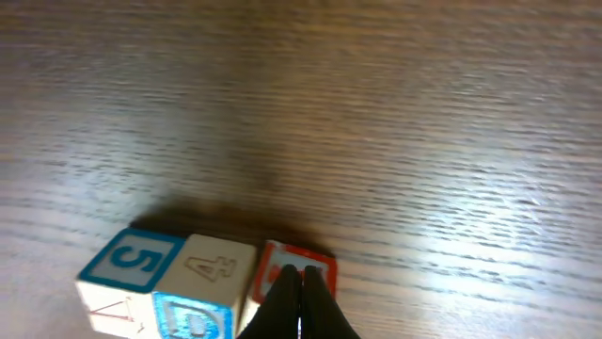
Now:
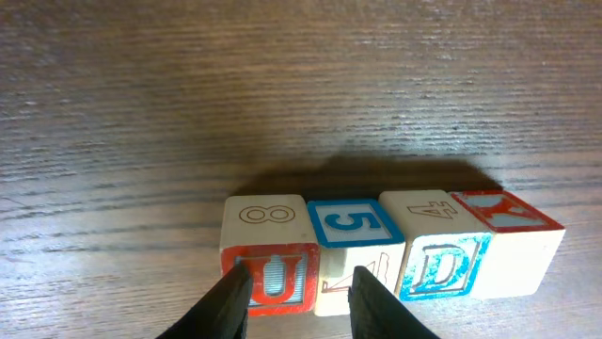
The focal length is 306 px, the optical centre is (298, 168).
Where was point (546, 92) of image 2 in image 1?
[378, 170]
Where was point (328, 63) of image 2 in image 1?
[135, 118]
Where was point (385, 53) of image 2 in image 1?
[185, 113]
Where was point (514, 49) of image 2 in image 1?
[326, 121]
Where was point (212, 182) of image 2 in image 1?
[68, 199]
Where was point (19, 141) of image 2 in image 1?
out of view
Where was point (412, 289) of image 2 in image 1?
[180, 336]
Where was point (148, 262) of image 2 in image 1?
[39, 248]
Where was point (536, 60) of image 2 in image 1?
[358, 135]
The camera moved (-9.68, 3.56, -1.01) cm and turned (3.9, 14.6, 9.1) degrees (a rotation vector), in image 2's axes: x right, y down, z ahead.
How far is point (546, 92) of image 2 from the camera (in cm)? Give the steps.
Same point in image 1: (378, 170)
Lens distortion: small
Corrected for the turn = (378, 170) rotated by (-3.9, -14.6, -9.1) degrees = (300, 184)
Shift in x = 300 - 546 = -246 px
Pixels from centre = 300 - 298 = 2 px
Depth = (focal length · move right - pixels from centre · move ahead) / shift = (306 · (-9.68) - 2 · (-1.01)) / (-246) = (-2962.08 - (-2.02)) / (-246) = -2960.06 / (-246) = 12.0 cm
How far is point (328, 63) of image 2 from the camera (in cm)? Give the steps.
Same point in image 1: (135, 118)
Lens distortion: small
Corrected for the turn = (135, 118) rotated by (-3.9, -14.6, -9.1) degrees = (12, 170)
Shift in x = 12 - 328 = -316 px
Pixels from centre = 12 - 298 = -286 px
Depth = (focal length · move right - pixels from centre · move ahead) / shift = (306 · (-9.68) - (-286) · (-1.01)) / (-316) = (-2962.08 - 288.86) / (-316) = -3250.94 / (-316) = 10.3 cm
